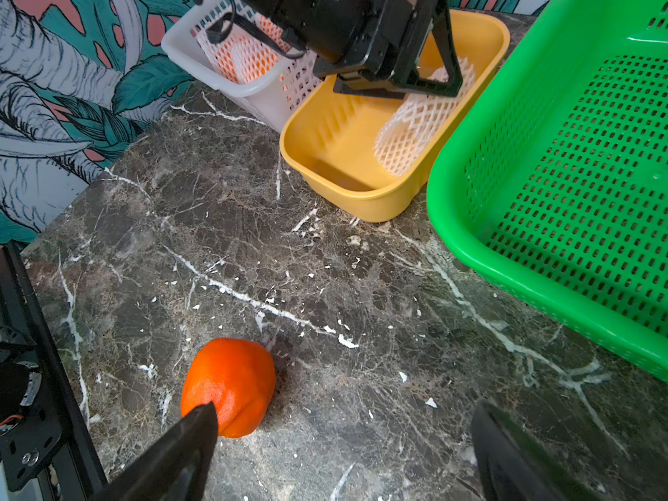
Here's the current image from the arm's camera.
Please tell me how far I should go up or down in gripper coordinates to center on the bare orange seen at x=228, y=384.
It's 3.5 inches down.
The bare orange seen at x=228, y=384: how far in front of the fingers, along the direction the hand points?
3.4 inches more.
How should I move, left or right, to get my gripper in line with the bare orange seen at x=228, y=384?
Left, that's it.
